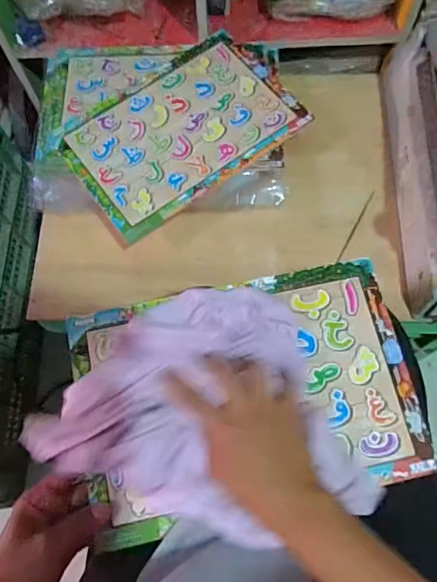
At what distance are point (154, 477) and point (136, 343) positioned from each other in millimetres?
113

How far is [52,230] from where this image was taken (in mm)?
633

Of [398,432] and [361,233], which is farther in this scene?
[361,233]

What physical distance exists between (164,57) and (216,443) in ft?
1.843

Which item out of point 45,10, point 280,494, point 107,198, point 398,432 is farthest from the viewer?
point 45,10

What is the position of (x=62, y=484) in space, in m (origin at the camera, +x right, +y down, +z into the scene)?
(-0.137, 0.170, 0.410)

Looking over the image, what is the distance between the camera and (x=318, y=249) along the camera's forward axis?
633 millimetres

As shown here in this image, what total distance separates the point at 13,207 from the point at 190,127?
381 millimetres

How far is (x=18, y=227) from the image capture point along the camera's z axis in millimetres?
840

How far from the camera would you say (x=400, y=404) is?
0.428 meters

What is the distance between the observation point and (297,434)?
15.18 inches

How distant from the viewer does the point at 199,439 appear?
383mm

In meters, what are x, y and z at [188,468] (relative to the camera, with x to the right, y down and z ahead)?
(-0.024, 0.146, 0.382)

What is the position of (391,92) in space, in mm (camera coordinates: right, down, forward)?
(251, -288, 676)

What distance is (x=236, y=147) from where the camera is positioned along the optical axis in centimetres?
62.4

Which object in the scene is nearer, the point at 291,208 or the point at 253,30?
the point at 291,208

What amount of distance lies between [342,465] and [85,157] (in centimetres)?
49.1

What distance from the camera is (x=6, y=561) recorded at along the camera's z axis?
358mm

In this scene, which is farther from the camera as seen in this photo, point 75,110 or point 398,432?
point 75,110

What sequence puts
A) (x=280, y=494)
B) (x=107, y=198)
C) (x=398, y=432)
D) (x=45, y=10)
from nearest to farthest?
(x=280, y=494)
(x=398, y=432)
(x=107, y=198)
(x=45, y=10)

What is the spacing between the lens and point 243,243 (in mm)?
648

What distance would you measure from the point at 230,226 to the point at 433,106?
0.301m

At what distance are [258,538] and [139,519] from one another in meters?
0.103
